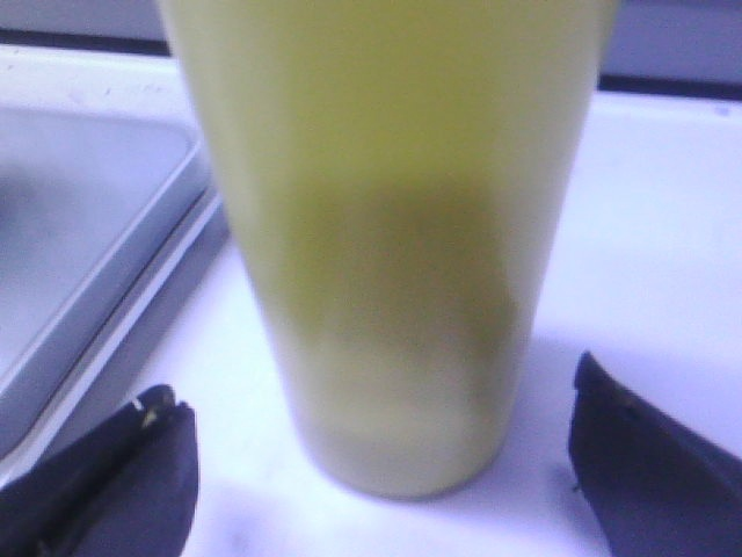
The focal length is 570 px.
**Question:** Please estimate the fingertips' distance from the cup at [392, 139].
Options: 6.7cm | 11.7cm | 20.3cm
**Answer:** 6.7cm

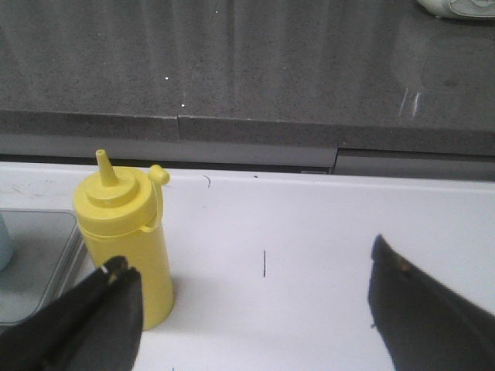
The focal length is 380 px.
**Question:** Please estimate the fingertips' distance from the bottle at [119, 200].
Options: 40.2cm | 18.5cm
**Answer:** 18.5cm

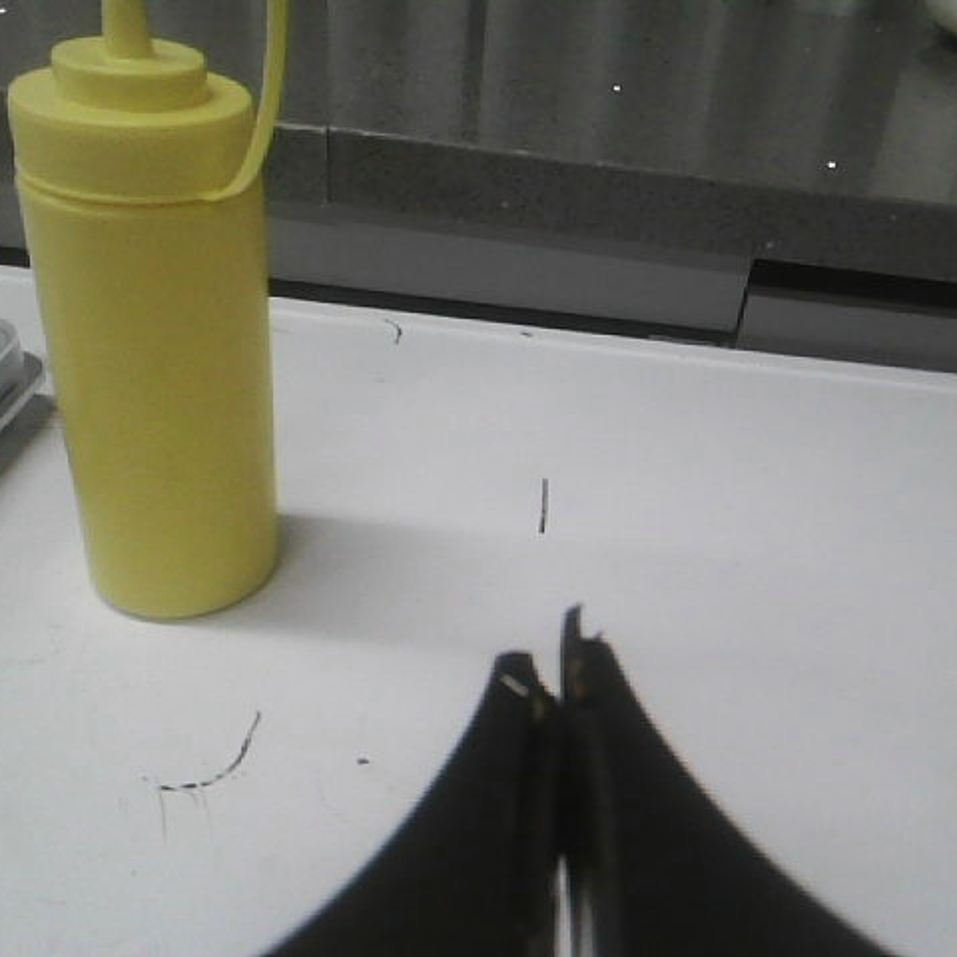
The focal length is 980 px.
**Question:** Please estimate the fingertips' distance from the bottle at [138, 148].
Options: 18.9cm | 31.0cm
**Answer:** 18.9cm

